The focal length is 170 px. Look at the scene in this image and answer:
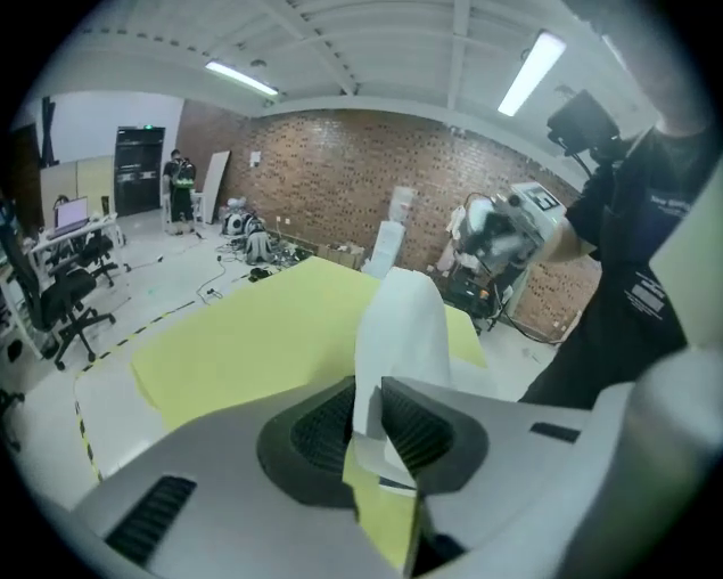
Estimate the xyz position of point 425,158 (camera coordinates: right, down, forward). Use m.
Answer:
(0.887, -1.847, 2.009)

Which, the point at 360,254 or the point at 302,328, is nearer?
the point at 302,328

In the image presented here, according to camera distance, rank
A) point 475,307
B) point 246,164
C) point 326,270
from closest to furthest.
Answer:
point 326,270 < point 475,307 < point 246,164

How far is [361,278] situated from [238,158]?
4.739 m

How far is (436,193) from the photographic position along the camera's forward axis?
84.39 inches

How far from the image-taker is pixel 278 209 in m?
3.097

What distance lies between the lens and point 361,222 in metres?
2.681

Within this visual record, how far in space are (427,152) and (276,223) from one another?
119.06 inches

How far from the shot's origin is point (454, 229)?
1.835 m

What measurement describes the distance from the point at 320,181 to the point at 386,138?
127.0 cm

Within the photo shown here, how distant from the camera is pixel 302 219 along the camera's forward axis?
301.1cm

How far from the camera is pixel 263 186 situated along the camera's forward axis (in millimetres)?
3014

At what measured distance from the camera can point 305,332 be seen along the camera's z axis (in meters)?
0.327

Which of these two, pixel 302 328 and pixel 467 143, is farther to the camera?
pixel 467 143

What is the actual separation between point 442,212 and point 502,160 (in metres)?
1.199

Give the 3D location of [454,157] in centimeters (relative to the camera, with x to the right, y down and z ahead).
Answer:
(127.7, -183.0, 186.5)

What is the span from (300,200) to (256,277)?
1860 millimetres

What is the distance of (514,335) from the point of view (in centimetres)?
204.6

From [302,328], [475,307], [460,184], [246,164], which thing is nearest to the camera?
[302,328]

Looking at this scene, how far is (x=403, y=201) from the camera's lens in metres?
2.137

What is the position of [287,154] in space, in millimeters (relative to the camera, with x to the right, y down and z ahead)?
(-1389, -2519, 2607)

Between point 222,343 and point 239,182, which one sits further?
point 239,182

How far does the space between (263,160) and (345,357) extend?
13.854 ft
